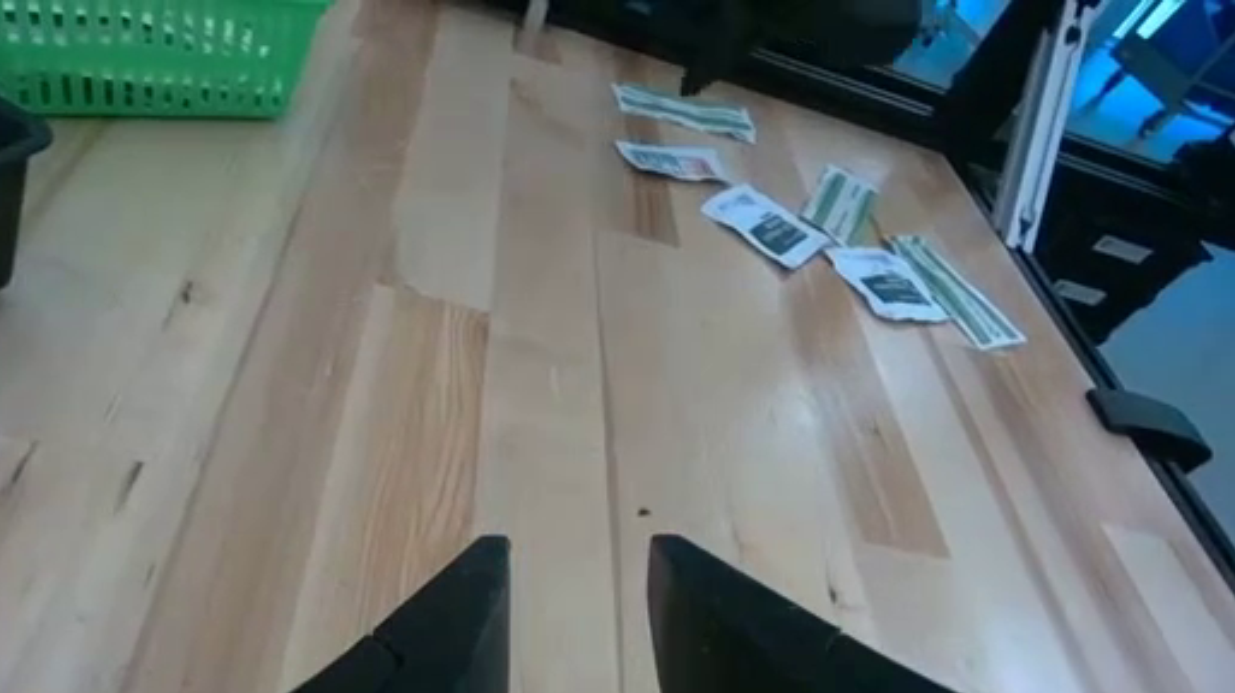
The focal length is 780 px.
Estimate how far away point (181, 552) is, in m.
0.201
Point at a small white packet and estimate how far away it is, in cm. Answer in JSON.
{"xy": [740, 208], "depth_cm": 41.0}
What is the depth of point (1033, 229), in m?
0.482
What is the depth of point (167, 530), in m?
0.203
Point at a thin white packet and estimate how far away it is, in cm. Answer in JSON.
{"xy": [687, 164], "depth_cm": 42.5}
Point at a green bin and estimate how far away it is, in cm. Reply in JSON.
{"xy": [119, 58], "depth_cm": 28.7}
